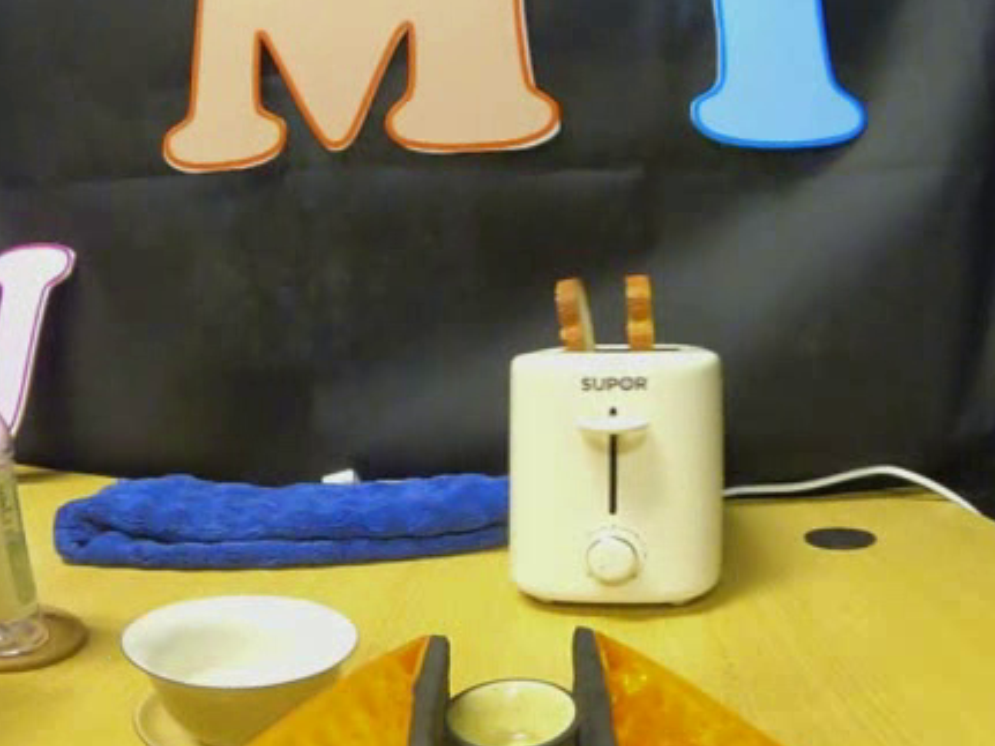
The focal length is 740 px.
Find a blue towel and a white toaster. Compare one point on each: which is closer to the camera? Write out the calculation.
Blue towel: pixel (174, 520), depth ≈ 48.5 cm
White toaster: pixel (615, 412), depth ≈ 41.3 cm
Depths: 41.3 < 48.5
Answer: white toaster
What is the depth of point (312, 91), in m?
0.67
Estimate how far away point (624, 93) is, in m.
0.66
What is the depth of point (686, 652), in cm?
34.7
